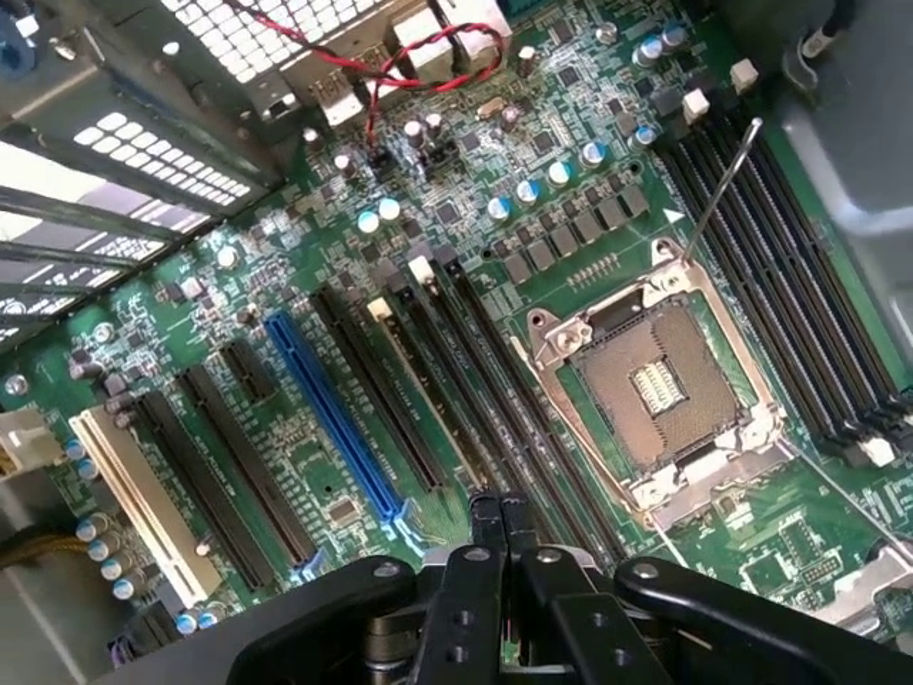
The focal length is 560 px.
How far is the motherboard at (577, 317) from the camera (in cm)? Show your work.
Actual size ≈ 31.9 cm
Edge pixels: (76, 313), (879, 320)
Size in pixels = √((879 - 76)² + (320 - 313)²) = 803 px
Depth = focal length · actual size / size in pixels = 560 · 31.9 / 803 = 22.2 cm
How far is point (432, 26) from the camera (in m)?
0.186
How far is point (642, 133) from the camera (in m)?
0.208
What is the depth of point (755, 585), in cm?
22.9
